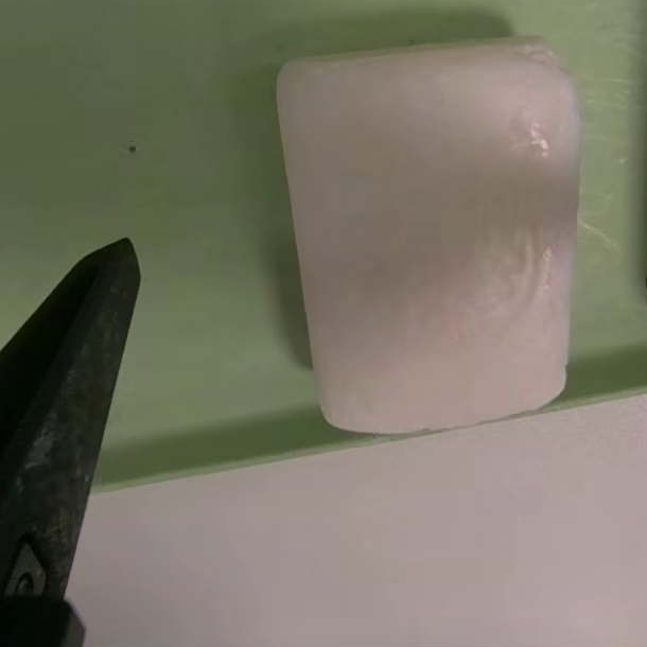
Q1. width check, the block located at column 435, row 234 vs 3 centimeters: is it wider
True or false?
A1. true

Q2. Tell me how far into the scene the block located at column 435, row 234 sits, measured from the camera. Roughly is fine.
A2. The camera sees the block located at column 435, row 234 at a depth of 0.14 meters.

